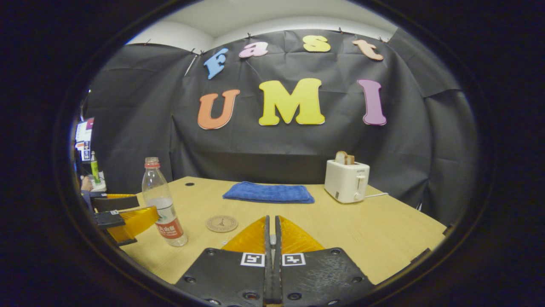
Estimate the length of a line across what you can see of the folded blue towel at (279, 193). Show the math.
Physical size: about 35.2 cm
Endpoints: (228, 190), (312, 195)
Size in pixels = sqrt((312 - 228)^2 + (195 - 190)^2) = 84 px
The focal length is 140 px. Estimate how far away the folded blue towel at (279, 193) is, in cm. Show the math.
Depth = focal length * physical size / size in pixels = 140 * 35.2 / 84 = 58.7 cm
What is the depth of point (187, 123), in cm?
82.1
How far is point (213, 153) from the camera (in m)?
0.84
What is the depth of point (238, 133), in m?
0.80
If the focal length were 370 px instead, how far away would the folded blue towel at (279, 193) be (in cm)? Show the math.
Depth = focal length * physical size / size in pixels = 370 * 35.2 / 84 = 155.0 cm
